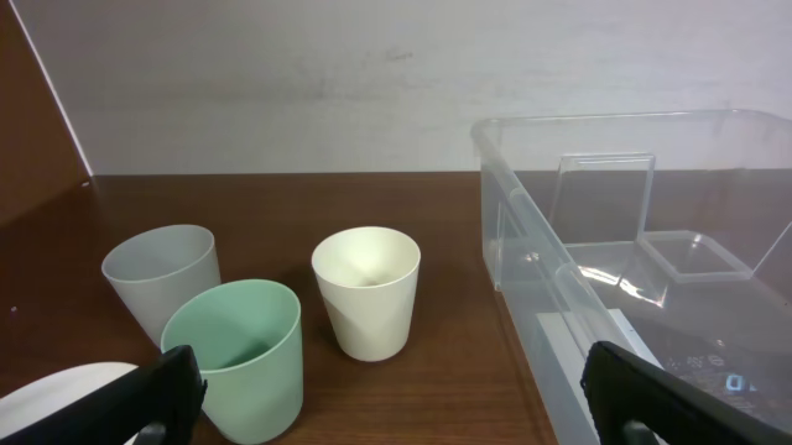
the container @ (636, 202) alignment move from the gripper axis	right by 25 cm, down by 9 cm
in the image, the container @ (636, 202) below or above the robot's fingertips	above
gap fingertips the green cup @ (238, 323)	22 cm
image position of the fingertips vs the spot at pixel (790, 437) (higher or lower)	higher
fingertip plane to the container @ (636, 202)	31 cm
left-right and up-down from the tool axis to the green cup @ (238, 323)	left by 11 cm, down by 11 cm
